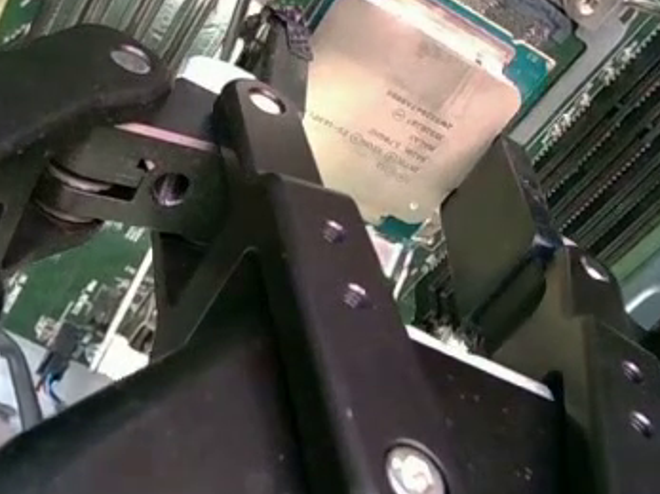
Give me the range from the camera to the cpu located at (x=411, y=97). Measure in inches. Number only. 5.8
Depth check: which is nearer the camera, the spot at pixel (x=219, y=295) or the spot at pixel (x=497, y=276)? spot at pixel (x=219, y=295)
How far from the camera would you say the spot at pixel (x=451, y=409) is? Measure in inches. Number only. 3.4
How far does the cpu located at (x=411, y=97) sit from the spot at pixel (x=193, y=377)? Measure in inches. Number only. 3.5
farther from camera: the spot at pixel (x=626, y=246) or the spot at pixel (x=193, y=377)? spot at pixel (x=626, y=246)
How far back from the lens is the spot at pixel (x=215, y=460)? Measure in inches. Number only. 2.6
